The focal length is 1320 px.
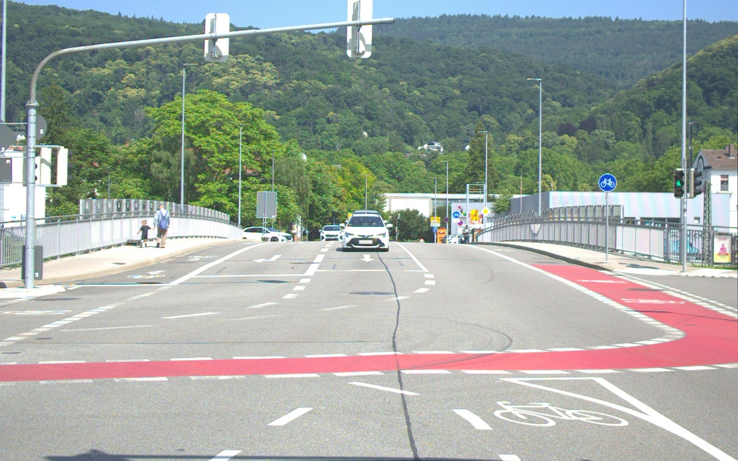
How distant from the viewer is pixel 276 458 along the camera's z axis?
334 inches

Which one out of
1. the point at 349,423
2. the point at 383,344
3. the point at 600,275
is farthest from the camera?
the point at 600,275

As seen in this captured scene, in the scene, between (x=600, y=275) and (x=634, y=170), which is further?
(x=634, y=170)

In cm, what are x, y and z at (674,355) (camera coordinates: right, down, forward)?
(376, 157, 1608)

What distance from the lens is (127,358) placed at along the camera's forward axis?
580 inches

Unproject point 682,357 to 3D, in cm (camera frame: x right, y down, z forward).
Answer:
(380, 158, 1582)

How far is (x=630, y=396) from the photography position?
474 inches

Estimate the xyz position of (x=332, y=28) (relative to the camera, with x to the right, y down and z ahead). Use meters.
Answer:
(-0.73, -4.22, 28.29)

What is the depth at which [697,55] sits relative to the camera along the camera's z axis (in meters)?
42.2

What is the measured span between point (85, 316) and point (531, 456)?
44.3 ft

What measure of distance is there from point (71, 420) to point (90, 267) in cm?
2692

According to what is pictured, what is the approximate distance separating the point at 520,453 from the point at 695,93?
3538 centimetres

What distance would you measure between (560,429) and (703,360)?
6.28 m

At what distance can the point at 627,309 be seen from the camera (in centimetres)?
2463

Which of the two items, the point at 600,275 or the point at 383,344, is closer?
the point at 383,344

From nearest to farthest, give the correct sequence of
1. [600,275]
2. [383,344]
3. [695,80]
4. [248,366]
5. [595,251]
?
[248,366], [383,344], [600,275], [695,80], [595,251]

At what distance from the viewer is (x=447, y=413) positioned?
34.3ft

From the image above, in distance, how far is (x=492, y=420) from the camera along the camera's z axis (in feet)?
33.7

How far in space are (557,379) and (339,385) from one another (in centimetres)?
231

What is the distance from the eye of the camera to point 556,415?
10628 mm

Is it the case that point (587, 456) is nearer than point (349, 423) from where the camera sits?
Yes

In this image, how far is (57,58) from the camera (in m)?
28.7

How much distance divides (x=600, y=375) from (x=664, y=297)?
1497cm
